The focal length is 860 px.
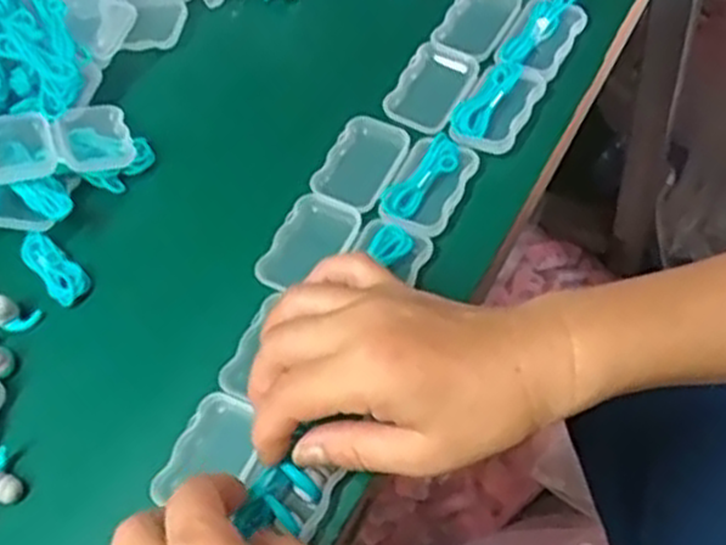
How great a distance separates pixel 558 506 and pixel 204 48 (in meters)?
0.702

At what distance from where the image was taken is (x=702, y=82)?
42.25 inches

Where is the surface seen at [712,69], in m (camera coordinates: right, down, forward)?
(0.429, -0.249, 1.044)

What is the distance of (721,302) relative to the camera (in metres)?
0.331

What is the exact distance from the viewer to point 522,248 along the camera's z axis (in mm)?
1143

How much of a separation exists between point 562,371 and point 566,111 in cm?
20.6

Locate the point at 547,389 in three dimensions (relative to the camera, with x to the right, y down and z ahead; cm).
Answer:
(7.1, 4.5, 32.7)

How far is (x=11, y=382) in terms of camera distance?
17.01 inches

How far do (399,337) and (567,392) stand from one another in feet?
0.225

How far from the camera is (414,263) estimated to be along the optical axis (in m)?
0.422

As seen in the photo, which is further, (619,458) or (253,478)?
(619,458)

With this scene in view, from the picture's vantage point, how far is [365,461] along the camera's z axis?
343 mm

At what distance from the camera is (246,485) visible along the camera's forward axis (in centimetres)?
36.3

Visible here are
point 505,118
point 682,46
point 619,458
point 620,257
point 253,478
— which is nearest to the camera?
point 253,478

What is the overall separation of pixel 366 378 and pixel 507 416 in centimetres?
5.6

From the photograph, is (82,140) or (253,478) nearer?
(253,478)

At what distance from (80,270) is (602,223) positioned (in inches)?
34.28

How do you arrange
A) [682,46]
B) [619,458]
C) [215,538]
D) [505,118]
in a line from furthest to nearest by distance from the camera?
[682,46]
[619,458]
[505,118]
[215,538]

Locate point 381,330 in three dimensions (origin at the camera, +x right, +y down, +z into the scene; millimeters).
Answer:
(7, 22, 326)

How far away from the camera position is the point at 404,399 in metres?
0.321

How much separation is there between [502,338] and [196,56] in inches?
12.08

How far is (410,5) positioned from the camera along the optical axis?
21.77 inches

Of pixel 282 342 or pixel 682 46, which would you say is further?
pixel 682 46
